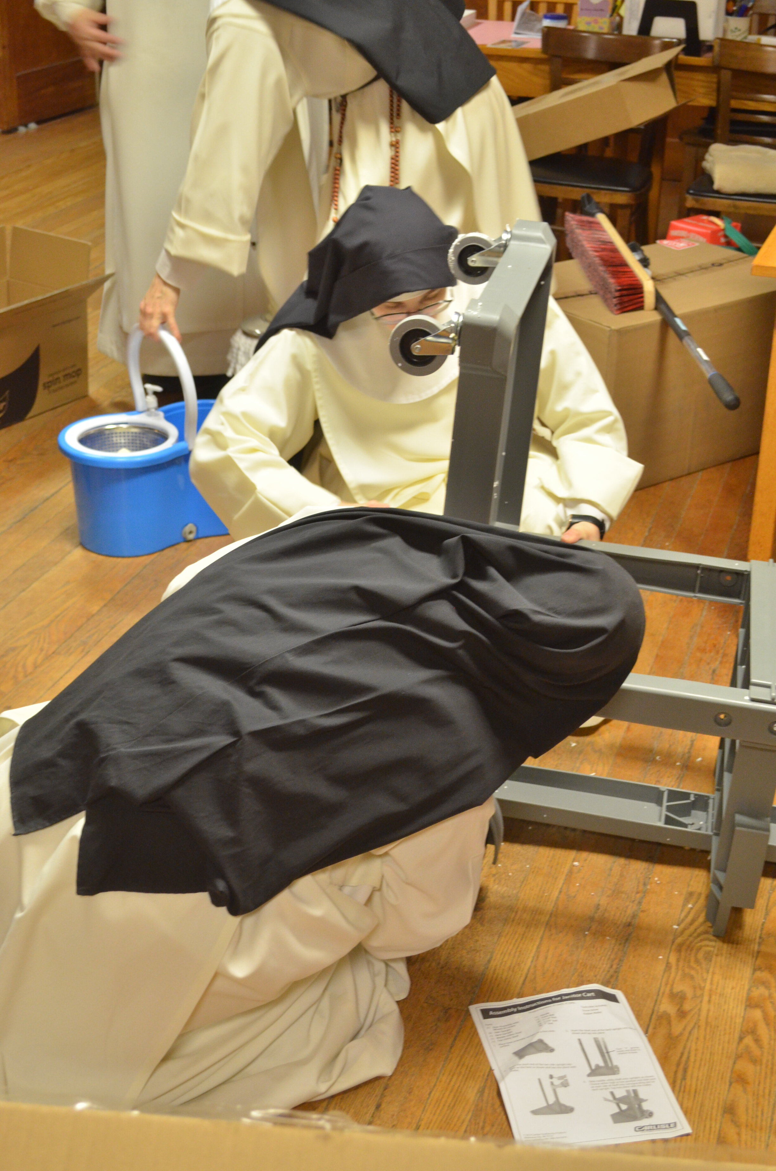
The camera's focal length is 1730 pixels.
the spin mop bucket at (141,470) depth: 330 cm
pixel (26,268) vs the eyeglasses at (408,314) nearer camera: the eyeglasses at (408,314)
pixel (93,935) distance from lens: 226 cm
